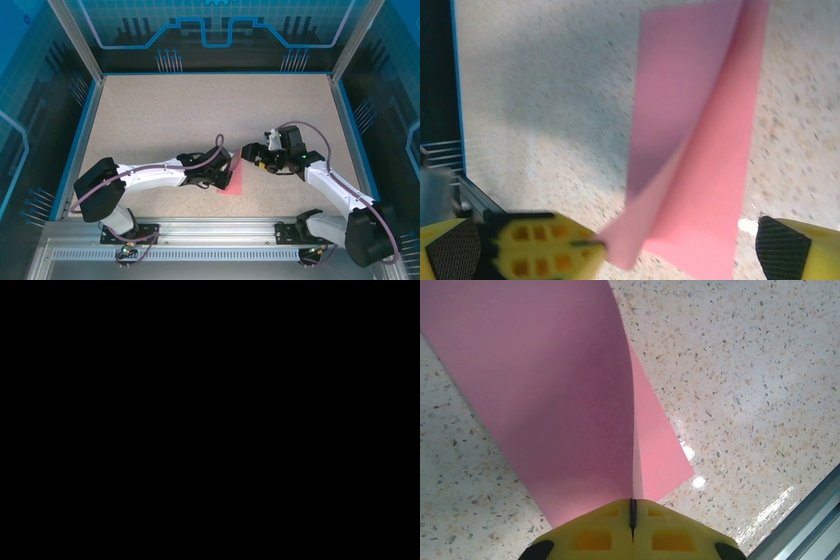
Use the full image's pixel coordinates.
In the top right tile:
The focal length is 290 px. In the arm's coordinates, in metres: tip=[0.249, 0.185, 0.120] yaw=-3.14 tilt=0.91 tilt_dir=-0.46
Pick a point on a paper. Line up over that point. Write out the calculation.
Paper: at (702, 166)
Going straight down, the gripper lands at: (765, 171)
Offset right in the image ≈ -0.041 m
Offset up in the image ≈ -0.005 m
Image right, in the arm's axes = (cos(yaw), sin(yaw)) = (cos(-3.14), sin(-3.14)) = (-1.000, -0.002)
Image up, in the arm's axes = (-sin(yaw), cos(yaw)) = (0.002, -1.000)
Move = offset right * image right + offset up * image up = -0.041 * (-1.000, -0.002) + (-0.005) * (0.002, -1.000) = (0.041, 0.005) m
Goal = tip + move = (0.249, 0.185) + (0.041, 0.005) = (0.290, 0.190) m
Length of the move = sqrt(0.041^2 + 0.005^2) = 0.041 m
Lined up before the move (within 0.02 m)? 0.041 >= 0.02, so no
